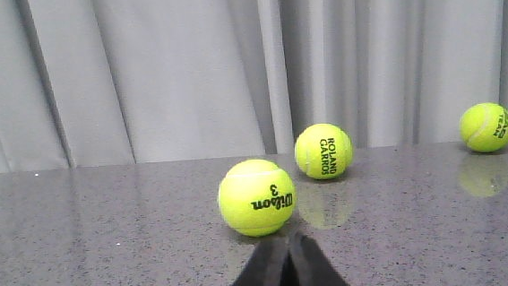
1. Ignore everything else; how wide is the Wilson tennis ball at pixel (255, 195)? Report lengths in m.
Approx. 0.066 metres
